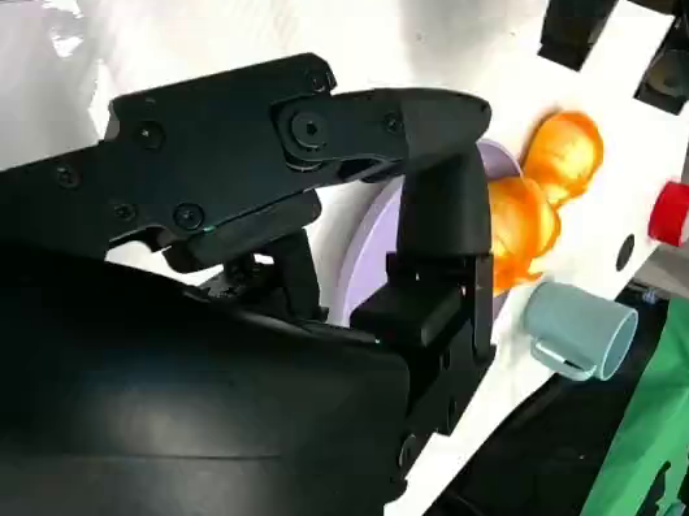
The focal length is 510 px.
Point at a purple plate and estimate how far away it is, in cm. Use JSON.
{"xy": [354, 265], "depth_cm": 28.0}
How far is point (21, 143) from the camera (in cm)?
17.1
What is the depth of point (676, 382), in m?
1.005
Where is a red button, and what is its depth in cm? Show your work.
Pixel: (675, 212)
Opposite edges: (664, 243), (687, 184)
Size in pixels = sqrt((687 - 664)^2 + (243 - 184)^2) = 63 px
Physical size ≈ 9.3 cm
Distance from the camera = focal length * physical size / size in pixels = 510 * 9.3 / 63 = 75.3 cm
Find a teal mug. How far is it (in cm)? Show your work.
Pixel: (579, 330)
Opposite edges: (520, 313), (627, 353)
Size in pixels = sqrt((627 - 520)^2 + (353 - 313)^2) = 114 px
Physical size ≈ 11.4 cm
Distance from the camera = focal length * physical size / size in pixels = 510 * 11.4 / 114 = 51.0 cm
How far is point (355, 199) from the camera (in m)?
0.299
